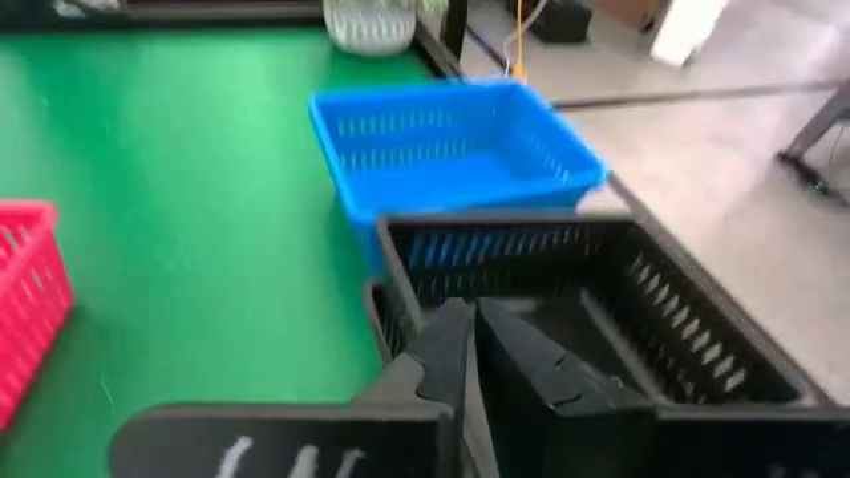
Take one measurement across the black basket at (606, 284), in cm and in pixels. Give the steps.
Real size ≈ 16.0 cm
Opposite edges: (386, 258), (766, 335)
Apparent size = √((766 - 386)² + (335 - 258)²) = 388 px
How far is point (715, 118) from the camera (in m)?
2.187
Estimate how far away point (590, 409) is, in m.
0.056
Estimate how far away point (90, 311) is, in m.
0.218
